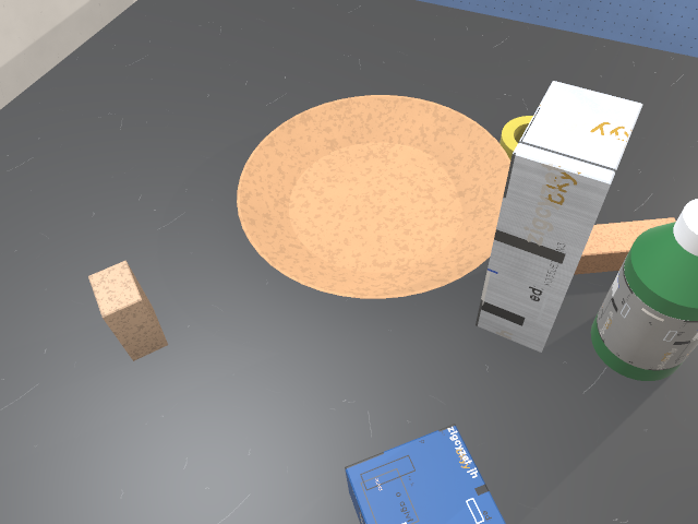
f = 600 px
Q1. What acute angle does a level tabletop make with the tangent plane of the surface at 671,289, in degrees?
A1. 57 deg

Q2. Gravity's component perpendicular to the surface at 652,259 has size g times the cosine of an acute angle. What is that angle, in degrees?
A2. 57 deg

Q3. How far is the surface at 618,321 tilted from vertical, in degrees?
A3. 0 deg

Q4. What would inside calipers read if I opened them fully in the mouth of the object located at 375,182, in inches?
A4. 8.3 inches

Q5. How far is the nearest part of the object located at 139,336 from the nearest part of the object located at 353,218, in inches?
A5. 3.2 inches

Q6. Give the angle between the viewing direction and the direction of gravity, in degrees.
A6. 37 deg

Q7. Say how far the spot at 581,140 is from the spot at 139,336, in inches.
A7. 11.4 inches

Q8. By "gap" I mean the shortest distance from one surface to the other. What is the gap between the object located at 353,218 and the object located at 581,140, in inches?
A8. 0.2 inches

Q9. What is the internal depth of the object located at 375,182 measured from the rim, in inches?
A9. 0.8 inches

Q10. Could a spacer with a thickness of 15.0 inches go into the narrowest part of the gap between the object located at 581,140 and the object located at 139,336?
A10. No

